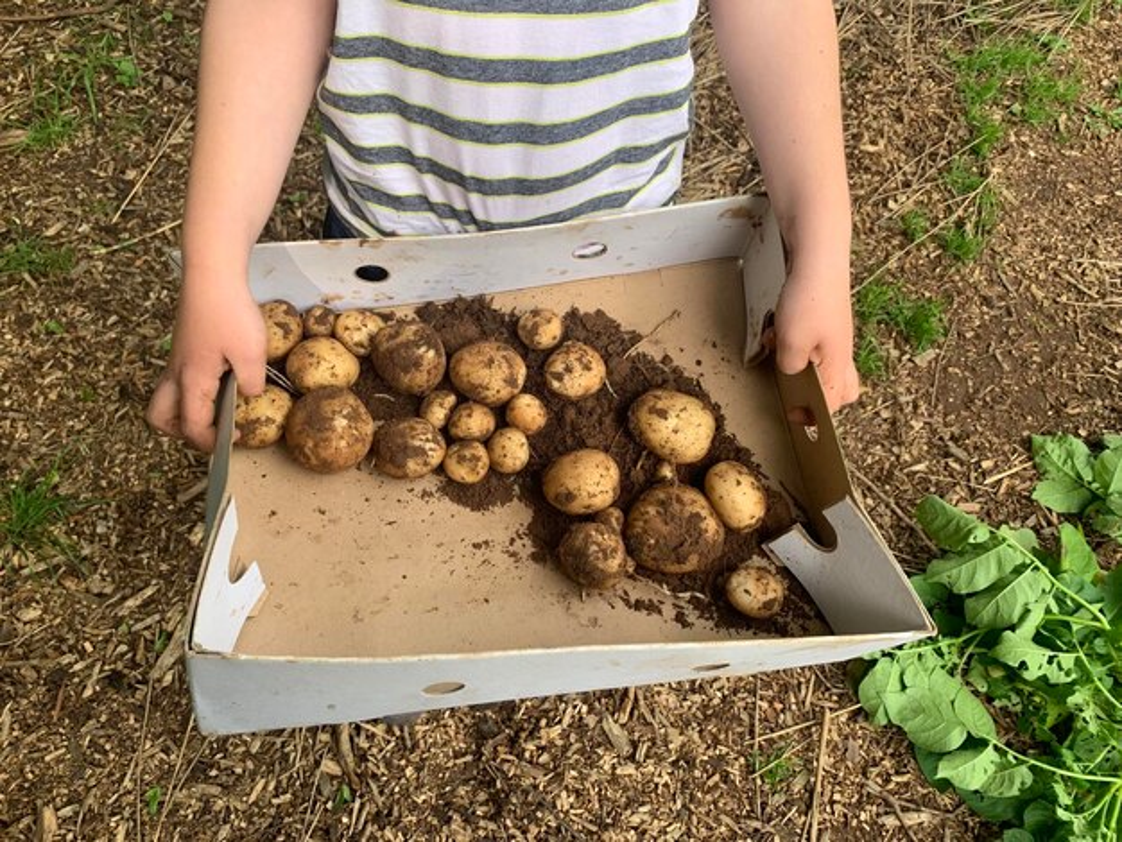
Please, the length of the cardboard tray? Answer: approx. 19.5 inches
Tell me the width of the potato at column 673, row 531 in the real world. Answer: approx. 2.9 inches
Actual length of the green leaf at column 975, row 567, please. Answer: approx. 3.6 inches
